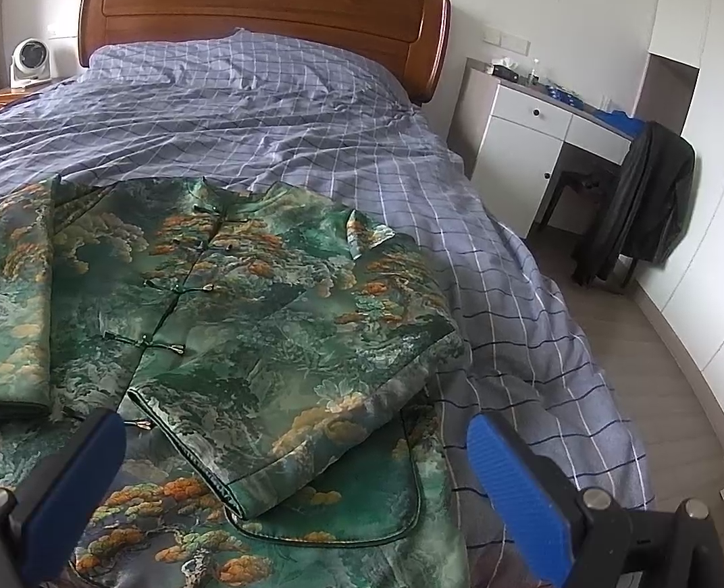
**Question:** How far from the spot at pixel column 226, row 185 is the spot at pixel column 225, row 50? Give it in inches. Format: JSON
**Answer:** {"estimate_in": 44.1}

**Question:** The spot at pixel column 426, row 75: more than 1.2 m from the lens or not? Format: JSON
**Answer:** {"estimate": true}

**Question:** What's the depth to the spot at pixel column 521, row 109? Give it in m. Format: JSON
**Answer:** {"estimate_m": 1.604}

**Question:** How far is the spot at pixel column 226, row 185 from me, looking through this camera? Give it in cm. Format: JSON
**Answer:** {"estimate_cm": 70.1}

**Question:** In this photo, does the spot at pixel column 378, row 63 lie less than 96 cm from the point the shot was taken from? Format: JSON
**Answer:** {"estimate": false}

